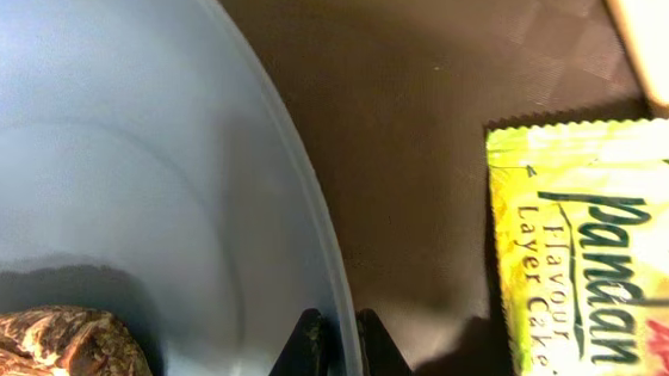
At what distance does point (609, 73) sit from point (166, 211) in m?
0.12

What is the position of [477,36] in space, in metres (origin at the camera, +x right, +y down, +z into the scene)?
(0.038, -0.041, 0.103)

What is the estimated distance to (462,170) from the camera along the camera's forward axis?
10.5cm

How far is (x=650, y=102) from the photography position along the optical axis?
9.7 centimetres

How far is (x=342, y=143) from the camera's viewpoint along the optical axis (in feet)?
0.36

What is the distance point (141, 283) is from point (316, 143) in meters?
0.06

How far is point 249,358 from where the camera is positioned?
105 mm

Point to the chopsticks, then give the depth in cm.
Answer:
[662,37], 9.5 cm

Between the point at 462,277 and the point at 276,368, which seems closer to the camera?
the point at 276,368

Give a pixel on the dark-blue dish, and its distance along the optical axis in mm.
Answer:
(101, 155), 109 mm

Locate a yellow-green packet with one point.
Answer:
(602, 252)

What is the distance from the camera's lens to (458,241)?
106mm

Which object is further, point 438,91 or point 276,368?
point 438,91

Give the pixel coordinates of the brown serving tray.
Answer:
(435,121)

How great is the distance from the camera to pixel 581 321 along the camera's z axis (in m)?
0.09

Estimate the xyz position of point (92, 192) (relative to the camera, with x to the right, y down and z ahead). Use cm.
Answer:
(-6.8, 0.1, 11.0)

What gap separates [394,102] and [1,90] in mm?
111

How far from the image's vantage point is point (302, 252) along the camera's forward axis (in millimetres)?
97

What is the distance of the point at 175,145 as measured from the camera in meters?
0.10

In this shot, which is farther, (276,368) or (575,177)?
(575,177)

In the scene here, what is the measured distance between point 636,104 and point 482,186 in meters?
0.04
